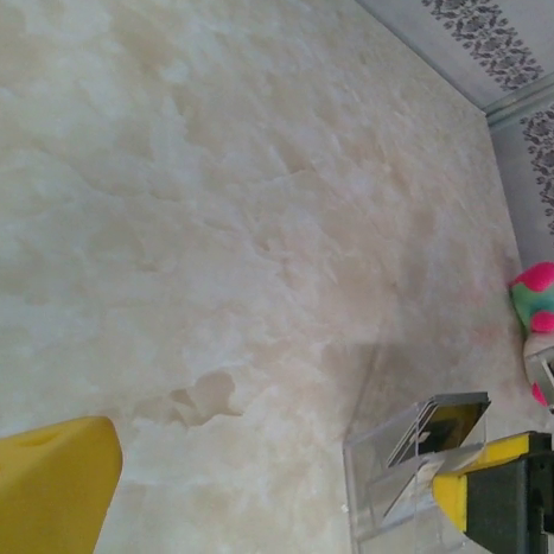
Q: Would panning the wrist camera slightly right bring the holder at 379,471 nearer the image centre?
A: Yes
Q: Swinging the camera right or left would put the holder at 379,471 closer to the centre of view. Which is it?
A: Right
